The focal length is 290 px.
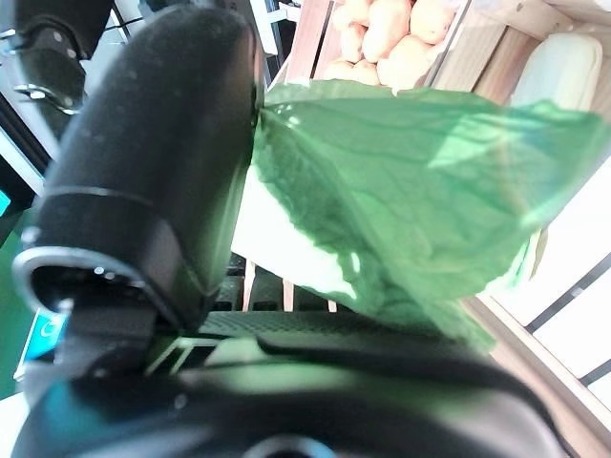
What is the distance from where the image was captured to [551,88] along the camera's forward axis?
1.018ft

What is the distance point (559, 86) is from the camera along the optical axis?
1.006 ft

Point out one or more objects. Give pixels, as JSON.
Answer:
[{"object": "leaves", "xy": [401, 191]}]
